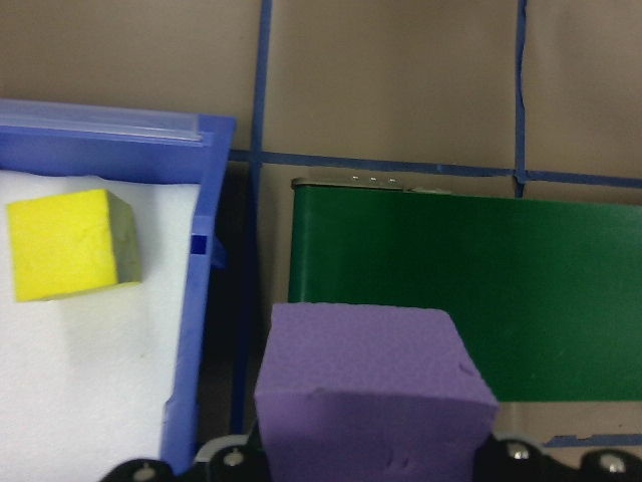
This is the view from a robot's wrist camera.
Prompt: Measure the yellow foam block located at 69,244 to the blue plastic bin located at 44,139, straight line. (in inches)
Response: 3.5

